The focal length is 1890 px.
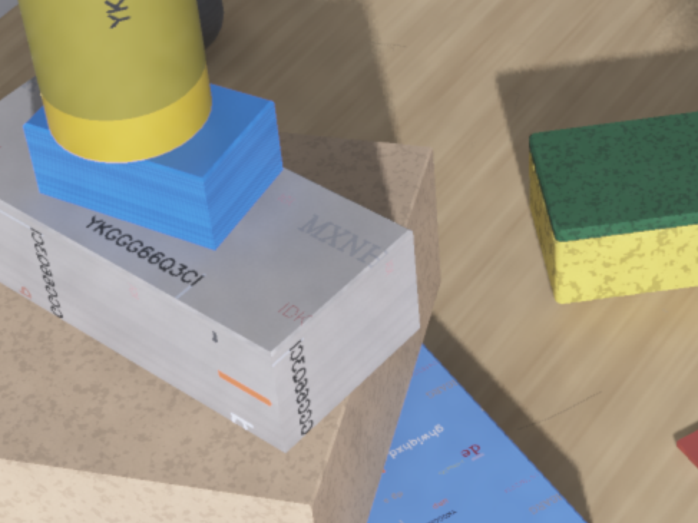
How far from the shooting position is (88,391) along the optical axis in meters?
0.556

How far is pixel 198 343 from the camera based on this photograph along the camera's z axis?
0.527m

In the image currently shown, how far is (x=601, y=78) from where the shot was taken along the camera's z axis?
0.796 m

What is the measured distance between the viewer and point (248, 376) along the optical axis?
0.519m

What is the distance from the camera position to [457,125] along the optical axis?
0.780 meters

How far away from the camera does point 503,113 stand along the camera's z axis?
783 mm

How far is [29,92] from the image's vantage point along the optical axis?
0.597m

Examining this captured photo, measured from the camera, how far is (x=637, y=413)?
0.658 meters

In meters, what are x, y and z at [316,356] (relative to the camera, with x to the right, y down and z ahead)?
(-0.009, 0.026, 0.523)

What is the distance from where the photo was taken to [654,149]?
0.701 meters
